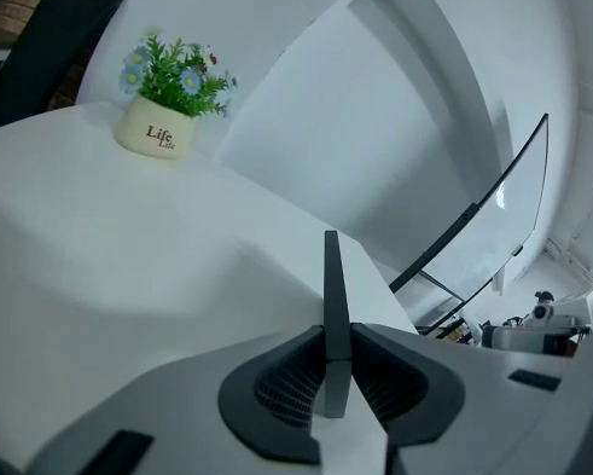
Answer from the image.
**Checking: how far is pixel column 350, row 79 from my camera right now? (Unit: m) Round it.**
0.44 meters or so.

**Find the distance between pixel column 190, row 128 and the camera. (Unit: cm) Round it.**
Approximately 26 centimeters.

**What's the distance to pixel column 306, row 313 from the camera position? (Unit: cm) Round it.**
It's 21 centimeters away.

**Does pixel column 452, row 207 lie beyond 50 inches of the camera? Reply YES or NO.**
NO.

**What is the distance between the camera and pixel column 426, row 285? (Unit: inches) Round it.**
Roughly 49 inches.

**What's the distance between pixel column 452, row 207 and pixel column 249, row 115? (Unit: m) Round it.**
~1.10 meters

